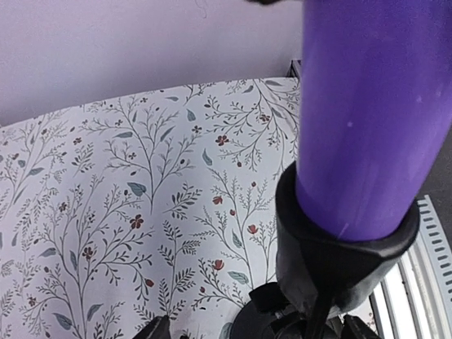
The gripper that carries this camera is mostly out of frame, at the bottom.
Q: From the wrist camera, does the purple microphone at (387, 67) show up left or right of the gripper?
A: right
